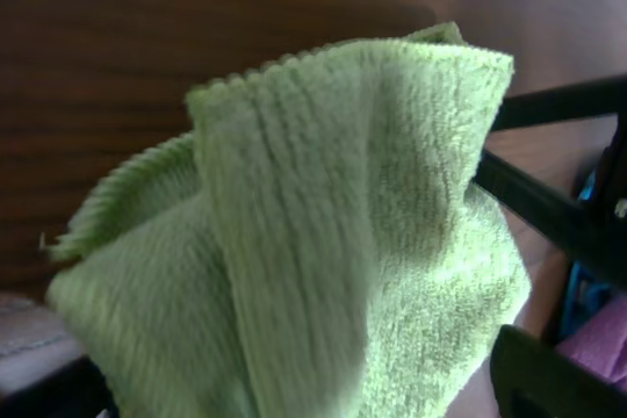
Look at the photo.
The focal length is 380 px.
Question: What tool-frame translation puts the tip on the purple cloth seen at (618, 347) in m? Format: JSON Count left and down and forward as positive.
Answer: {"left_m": -0.219, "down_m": 0.143, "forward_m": 0.135}

